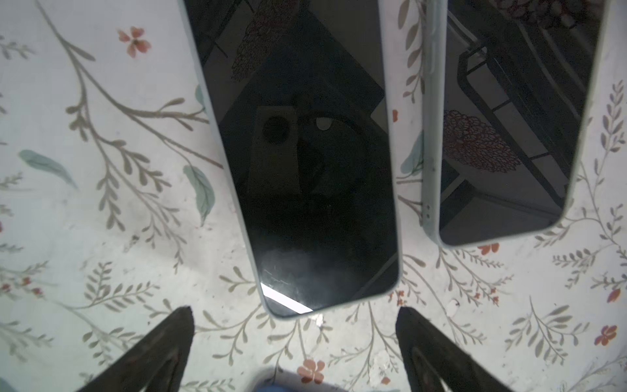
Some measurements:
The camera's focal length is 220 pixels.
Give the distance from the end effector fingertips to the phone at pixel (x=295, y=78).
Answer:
94 mm
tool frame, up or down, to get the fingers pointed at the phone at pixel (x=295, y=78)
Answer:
up
